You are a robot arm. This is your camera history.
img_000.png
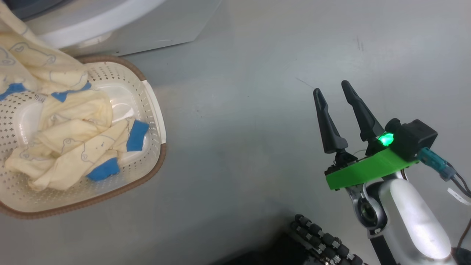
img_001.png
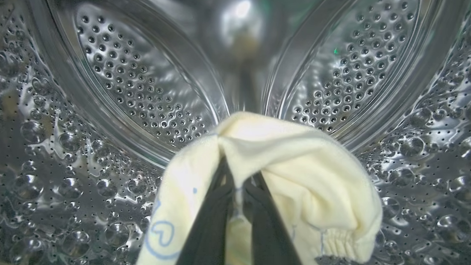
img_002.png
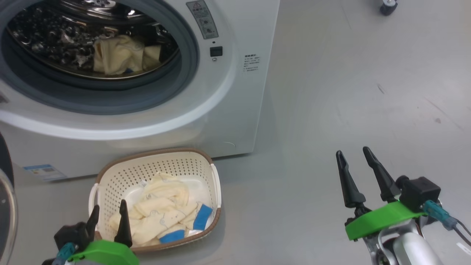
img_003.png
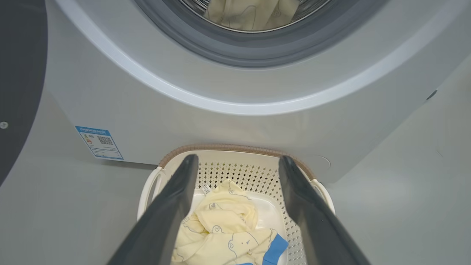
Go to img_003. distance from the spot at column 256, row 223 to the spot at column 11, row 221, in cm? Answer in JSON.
{"estimate_cm": 50.6}
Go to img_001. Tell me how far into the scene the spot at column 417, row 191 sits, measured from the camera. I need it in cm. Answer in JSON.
{"estimate_cm": 21.8}
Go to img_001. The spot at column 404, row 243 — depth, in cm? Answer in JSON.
{"estimate_cm": 20.3}
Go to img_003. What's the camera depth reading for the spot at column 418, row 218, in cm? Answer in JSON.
{"estimate_cm": 52.0}
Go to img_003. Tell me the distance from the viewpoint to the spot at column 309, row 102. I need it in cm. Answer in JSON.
{"estimate_cm": 32.9}
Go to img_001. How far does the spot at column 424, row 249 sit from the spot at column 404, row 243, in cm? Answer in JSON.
{"estimate_cm": 1.7}
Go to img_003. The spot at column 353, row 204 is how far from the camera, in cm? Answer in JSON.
{"estimate_cm": 52.2}
